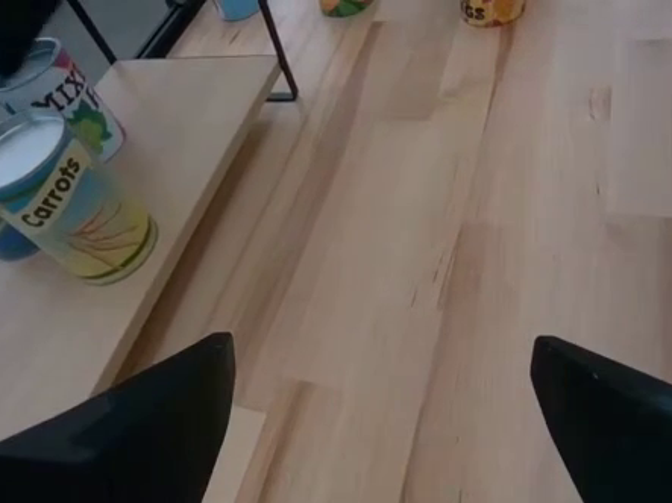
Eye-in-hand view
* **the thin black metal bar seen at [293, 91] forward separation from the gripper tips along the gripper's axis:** 40.5 cm
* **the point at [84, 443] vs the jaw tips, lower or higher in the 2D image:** lower
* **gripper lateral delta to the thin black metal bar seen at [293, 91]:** 6.5 cm left
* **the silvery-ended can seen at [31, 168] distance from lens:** 26.3 cm
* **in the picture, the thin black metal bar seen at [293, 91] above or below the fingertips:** above
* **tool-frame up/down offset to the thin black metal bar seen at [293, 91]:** 6.4 cm up
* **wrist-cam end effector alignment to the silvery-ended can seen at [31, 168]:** 18.3 cm left / 2.1 cm up
